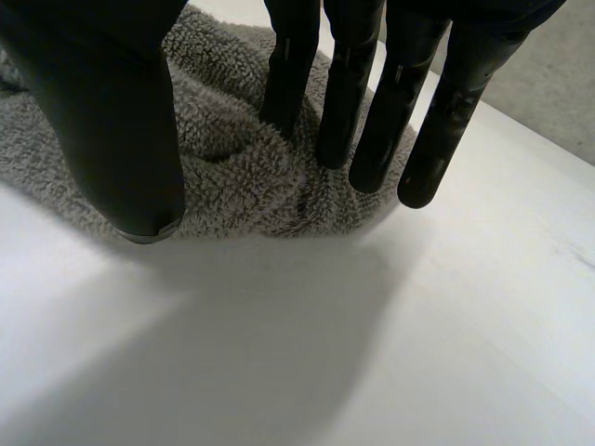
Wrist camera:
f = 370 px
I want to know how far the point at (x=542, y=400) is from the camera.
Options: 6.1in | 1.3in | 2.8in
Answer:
6.1in
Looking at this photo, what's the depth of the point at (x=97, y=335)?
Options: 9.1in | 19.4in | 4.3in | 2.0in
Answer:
4.3in
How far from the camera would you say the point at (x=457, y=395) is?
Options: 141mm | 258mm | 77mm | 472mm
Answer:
141mm
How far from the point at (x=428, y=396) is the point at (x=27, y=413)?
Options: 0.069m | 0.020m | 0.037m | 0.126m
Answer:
0.126m
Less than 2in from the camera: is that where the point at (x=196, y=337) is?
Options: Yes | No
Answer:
No
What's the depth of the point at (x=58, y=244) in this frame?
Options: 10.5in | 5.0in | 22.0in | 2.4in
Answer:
5.0in
